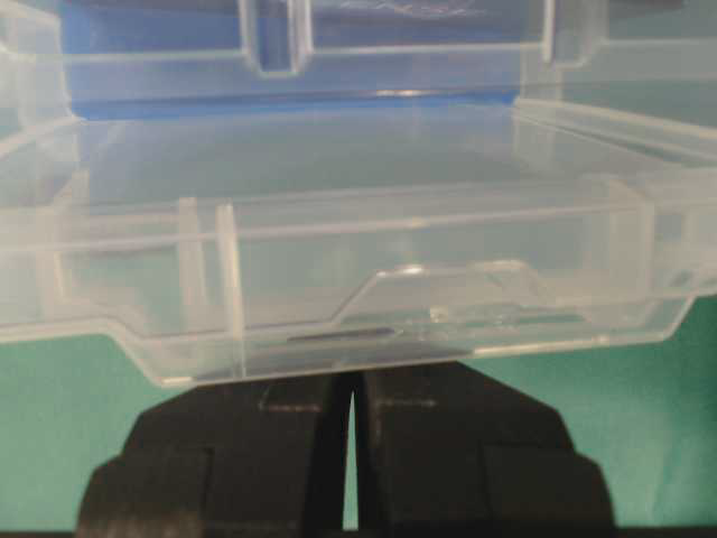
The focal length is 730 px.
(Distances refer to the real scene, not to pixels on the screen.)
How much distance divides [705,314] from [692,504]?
94 millimetres

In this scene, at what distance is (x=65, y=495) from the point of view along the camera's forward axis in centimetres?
29.3

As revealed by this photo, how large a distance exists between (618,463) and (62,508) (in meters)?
0.239

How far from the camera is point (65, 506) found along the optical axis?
294mm

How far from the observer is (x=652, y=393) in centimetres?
32.0

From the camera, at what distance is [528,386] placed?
311 millimetres

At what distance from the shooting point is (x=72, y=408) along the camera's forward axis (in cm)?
28.4

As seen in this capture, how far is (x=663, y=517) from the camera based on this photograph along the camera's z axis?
1.107ft

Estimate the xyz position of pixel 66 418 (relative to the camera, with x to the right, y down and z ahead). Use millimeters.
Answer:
(-112, 54, 285)

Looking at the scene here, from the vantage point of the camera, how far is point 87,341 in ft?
0.911

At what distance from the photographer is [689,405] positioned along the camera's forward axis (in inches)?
12.73

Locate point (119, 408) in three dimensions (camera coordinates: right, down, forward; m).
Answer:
(-0.092, 0.051, 0.287)

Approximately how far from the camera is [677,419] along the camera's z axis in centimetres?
32.5

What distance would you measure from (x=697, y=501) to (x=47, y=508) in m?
0.287

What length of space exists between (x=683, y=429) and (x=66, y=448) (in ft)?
0.868

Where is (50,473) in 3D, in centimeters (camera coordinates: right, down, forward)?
(-12.1, 7.7, 28.9)
